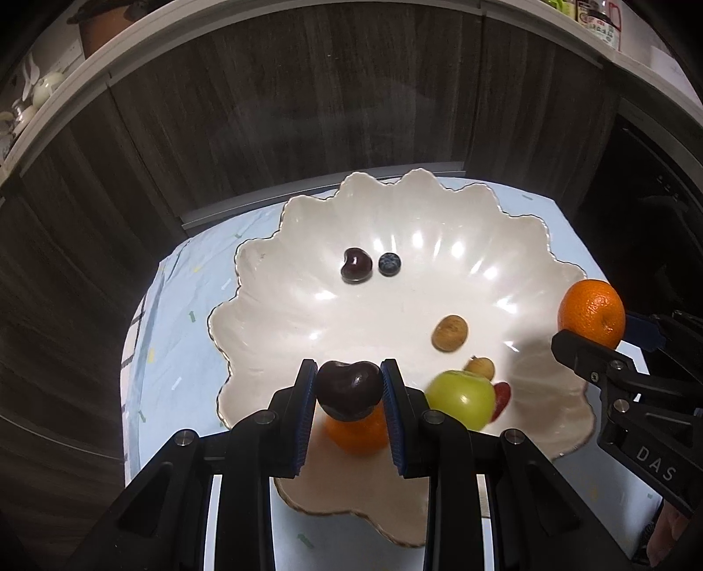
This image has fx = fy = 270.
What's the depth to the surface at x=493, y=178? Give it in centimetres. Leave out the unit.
49.3

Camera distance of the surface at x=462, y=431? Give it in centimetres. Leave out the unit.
6.6

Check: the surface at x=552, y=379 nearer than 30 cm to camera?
Yes.

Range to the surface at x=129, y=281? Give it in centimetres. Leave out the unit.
54.2

